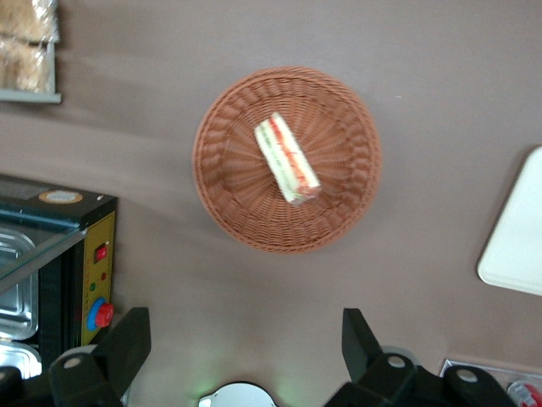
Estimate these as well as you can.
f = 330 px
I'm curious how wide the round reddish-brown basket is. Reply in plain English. 28.9cm wide.
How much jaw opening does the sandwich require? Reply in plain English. About 5.1cm across.
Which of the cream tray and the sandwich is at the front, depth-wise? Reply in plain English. The sandwich, by the look of it.
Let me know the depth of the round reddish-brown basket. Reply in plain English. The depth is 56.9cm.
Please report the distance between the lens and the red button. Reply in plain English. It's 55.6cm away.
